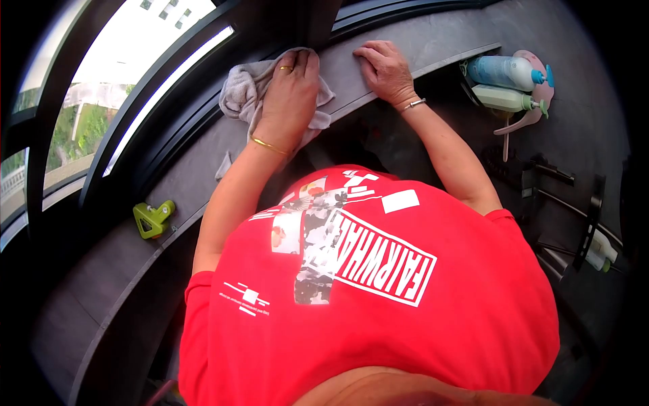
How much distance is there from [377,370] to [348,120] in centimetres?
118.4

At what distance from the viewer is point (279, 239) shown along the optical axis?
0.200 meters

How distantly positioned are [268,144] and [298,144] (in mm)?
88

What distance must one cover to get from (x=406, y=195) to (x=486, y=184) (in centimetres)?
18.1

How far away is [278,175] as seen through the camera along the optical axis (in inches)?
51.23

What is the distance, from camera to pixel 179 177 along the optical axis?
14.22 inches

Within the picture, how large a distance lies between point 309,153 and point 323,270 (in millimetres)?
1111

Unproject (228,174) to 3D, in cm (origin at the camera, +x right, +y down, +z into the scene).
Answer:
(-13.0, -5.0, 28.7)

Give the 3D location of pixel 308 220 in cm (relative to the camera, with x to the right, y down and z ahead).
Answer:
(-0.8, 1.1, 20.2)

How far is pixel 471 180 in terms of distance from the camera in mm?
253

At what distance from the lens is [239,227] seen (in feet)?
0.732

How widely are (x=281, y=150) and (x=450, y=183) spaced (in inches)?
10.81

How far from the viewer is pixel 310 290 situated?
0.154 metres

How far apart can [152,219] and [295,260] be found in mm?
384

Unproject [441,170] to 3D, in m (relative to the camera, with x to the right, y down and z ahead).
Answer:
(0.209, -0.064, 0.300)

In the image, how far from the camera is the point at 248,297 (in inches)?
6.70

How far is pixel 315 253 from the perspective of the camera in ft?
0.632

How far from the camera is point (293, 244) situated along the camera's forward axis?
0.198 metres
